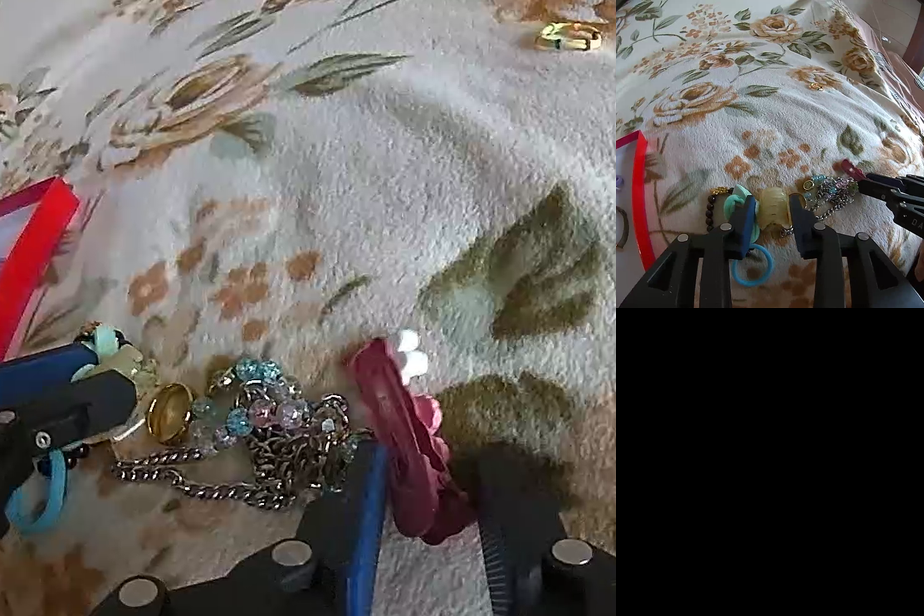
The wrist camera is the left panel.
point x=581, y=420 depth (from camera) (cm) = 10.9
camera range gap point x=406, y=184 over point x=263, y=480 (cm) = 3.8
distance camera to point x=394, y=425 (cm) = 12.6
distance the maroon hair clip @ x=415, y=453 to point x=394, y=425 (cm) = 1.0
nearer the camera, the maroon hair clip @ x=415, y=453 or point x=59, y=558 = maroon hair clip @ x=415, y=453
